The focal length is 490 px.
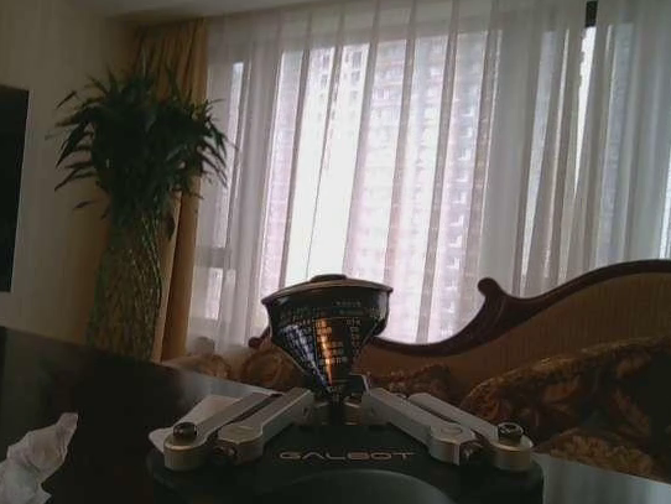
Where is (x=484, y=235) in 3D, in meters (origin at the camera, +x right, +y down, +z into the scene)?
(0.679, -0.072, 2.264)

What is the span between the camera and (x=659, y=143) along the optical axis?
6.790ft

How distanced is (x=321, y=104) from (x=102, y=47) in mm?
1355

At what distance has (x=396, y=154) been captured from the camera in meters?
2.446

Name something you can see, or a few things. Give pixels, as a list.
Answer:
- crushed can (327, 320)

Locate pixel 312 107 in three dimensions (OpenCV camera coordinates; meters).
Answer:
(-0.126, -0.780, 2.638)

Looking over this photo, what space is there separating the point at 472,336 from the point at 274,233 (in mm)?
1335

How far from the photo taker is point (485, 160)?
2.292 metres

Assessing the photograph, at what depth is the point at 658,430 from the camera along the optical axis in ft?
3.881

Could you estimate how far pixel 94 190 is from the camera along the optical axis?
9.246ft

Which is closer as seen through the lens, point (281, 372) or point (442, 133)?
point (281, 372)

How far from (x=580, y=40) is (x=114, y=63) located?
249.3 centimetres

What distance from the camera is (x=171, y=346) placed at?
2755 millimetres

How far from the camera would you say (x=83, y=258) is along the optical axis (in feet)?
9.187

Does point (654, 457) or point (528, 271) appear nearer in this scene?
point (654, 457)

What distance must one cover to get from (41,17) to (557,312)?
2.764 meters

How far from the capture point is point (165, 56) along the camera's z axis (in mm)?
2856
